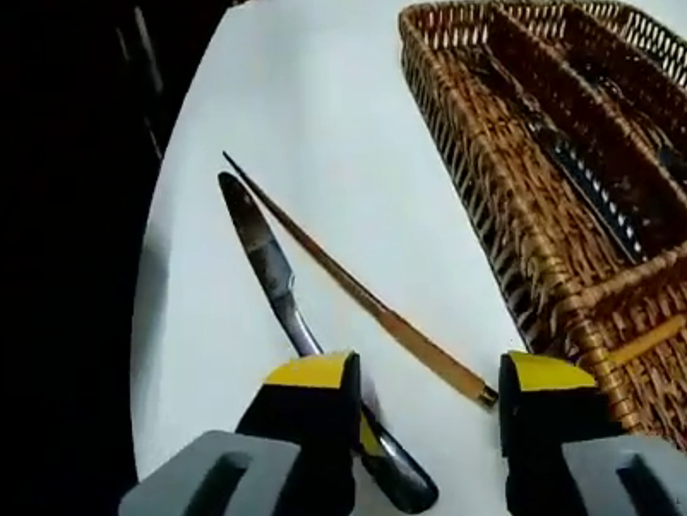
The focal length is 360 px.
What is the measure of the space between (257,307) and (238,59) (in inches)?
11.52

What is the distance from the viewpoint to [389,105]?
0.245 metres

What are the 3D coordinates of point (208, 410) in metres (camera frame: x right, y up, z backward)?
(-0.068, -0.075, -0.157)

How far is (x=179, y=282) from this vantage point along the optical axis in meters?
0.200

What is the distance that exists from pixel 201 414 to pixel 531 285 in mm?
160

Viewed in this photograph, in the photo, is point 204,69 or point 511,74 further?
point 204,69

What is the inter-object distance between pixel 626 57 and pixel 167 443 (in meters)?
0.392

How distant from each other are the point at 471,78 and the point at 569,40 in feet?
0.402

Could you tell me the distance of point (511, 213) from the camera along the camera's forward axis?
0.130 metres

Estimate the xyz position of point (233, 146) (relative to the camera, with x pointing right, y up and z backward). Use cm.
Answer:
(-8.5, 7.9, -25.4)

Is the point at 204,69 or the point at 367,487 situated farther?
the point at 204,69

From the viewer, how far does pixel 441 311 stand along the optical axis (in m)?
0.160

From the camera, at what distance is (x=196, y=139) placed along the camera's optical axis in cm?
27.1

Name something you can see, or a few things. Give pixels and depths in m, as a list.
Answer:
- thin brown stick (357,290): 0.173 m
- loose table knife (274,282): 0.185 m

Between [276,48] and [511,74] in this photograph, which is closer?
[511,74]

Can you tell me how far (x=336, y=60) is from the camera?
0.968 feet

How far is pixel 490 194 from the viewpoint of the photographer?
0.483ft

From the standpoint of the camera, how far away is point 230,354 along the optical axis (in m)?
0.170
